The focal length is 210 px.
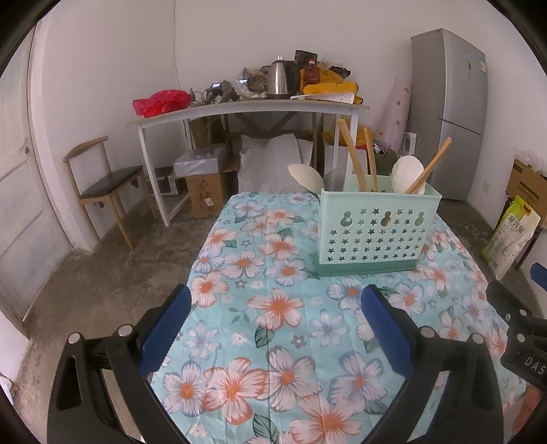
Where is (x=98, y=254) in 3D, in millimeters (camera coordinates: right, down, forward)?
(-1188, 165, 1053)

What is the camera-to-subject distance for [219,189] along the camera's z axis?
1.25 metres

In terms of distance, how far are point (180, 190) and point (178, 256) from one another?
2.779 ft

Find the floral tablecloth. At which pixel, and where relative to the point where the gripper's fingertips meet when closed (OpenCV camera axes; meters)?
(280, 307), offset (0.010, 0.067, 0.133)

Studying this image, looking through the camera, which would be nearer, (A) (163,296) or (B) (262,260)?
(B) (262,260)

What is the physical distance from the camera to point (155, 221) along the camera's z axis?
4.417 ft

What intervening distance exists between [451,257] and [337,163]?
1419mm

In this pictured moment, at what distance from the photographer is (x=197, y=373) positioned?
18.7 centimetres

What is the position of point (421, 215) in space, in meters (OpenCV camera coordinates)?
(0.212, -0.021, 0.249)

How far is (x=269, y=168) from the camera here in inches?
55.42

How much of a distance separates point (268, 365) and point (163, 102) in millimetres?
1158

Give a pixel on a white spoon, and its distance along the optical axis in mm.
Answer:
[407, 172], 243 mm

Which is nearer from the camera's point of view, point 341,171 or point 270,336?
point 270,336

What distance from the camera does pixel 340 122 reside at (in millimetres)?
192

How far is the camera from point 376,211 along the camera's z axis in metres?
0.25

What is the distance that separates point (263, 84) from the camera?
3.383 ft

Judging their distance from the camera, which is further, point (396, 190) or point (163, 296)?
point (163, 296)

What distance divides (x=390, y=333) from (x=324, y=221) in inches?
8.15

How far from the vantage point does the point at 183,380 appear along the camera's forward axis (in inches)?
6.99
